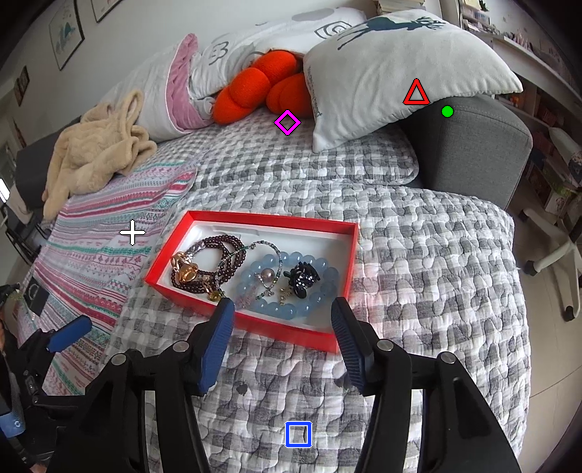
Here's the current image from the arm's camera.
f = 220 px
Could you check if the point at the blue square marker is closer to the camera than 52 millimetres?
No.
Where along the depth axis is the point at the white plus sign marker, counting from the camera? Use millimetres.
413
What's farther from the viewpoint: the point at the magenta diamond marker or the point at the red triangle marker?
point at the magenta diamond marker
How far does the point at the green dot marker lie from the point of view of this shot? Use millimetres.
199
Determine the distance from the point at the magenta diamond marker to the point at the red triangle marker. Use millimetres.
380
